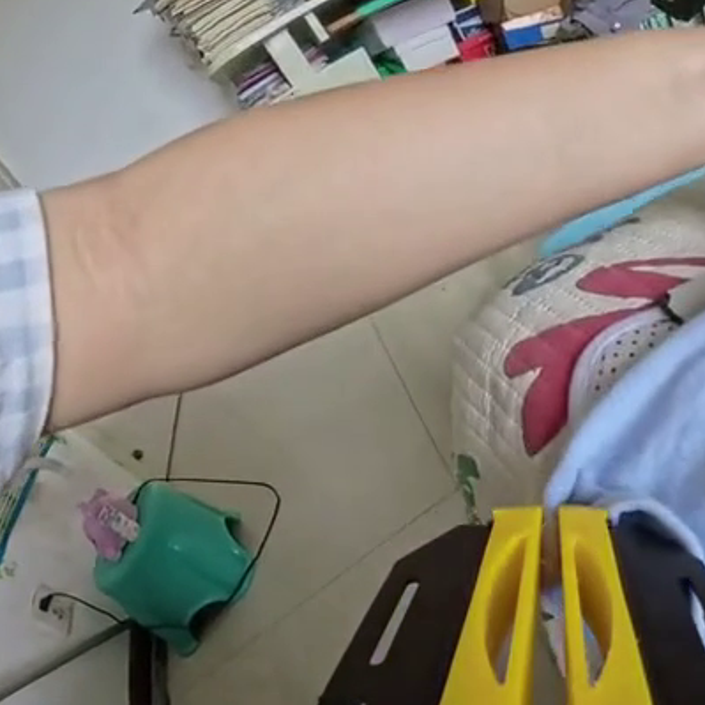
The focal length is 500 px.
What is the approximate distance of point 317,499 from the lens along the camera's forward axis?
5.480 feet

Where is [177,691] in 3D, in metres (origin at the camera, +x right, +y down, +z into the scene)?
(-0.691, 1.051, 1.447)

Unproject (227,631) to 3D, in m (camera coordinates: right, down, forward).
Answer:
(-0.474, 0.862, 1.507)

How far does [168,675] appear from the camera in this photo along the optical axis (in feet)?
5.008

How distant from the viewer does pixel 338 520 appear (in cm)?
153.1

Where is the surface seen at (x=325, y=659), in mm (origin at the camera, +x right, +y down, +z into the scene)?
(-120, 793, 1189)

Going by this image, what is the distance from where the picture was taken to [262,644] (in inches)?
54.21

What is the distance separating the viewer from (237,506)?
1.940 metres

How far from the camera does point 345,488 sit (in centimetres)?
161.5

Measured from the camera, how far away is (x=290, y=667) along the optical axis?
1249 mm

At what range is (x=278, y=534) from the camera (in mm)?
1671

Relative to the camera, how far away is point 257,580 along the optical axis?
157.6 cm
